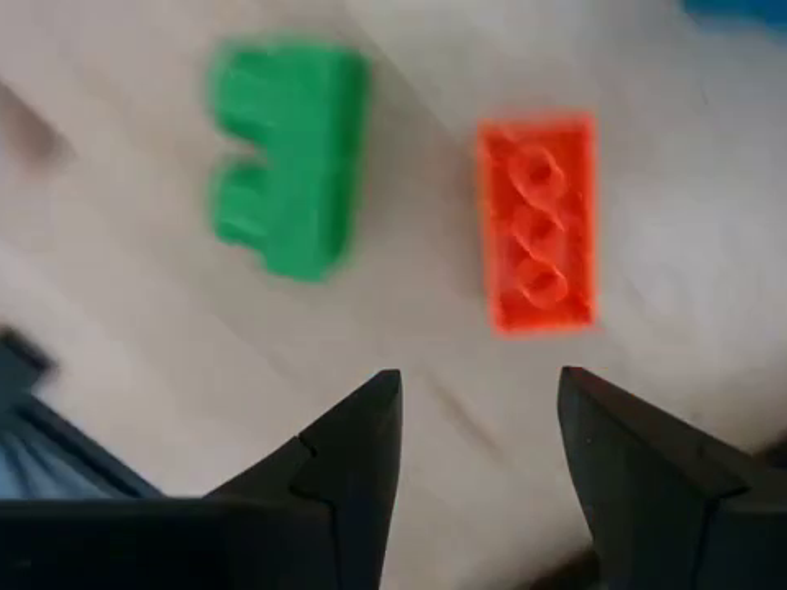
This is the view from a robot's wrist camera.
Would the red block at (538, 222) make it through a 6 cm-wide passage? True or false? True.
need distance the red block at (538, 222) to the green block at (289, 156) Around 7.3 cm.
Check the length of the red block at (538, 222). Approximately 6.4 cm.
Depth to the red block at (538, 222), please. Roughly 15.6 cm.
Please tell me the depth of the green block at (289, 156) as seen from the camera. Looks like 14.0 cm.
